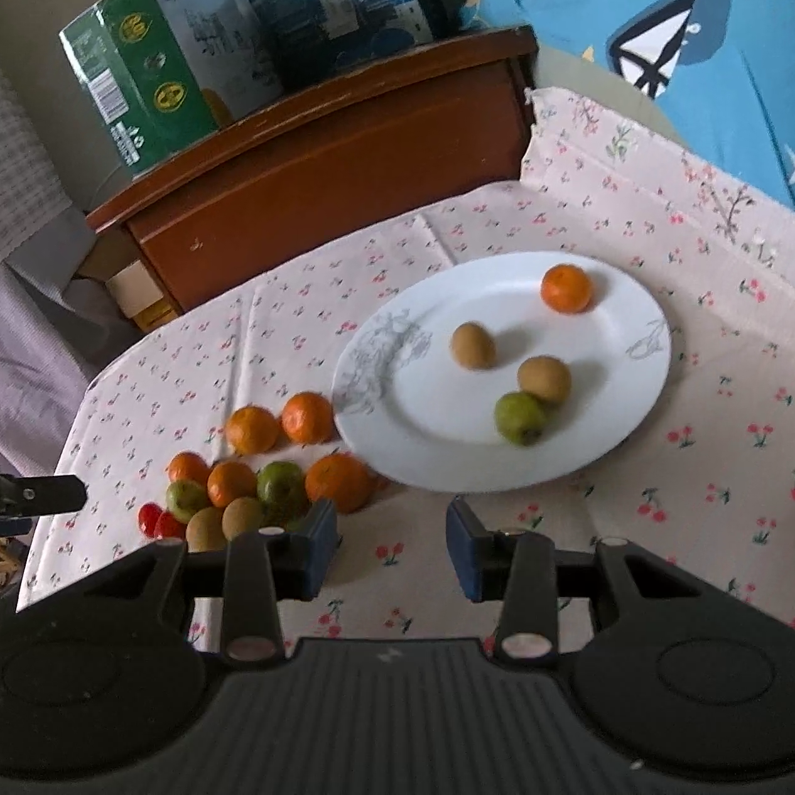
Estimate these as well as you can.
[request] Measure the width of the green fruit at (520, 418) from the image. Use cm.
[reply] Approximately 2.7 cm
[request] What's the z-distance of the white plate at (431, 431) from the camera in cm?
[reply] Approximately 25.6 cm
[request] Which is nearer to the camera, would you say: the green fruit at (520, 418) or the green box at (156, 85)?
[reply] The green fruit
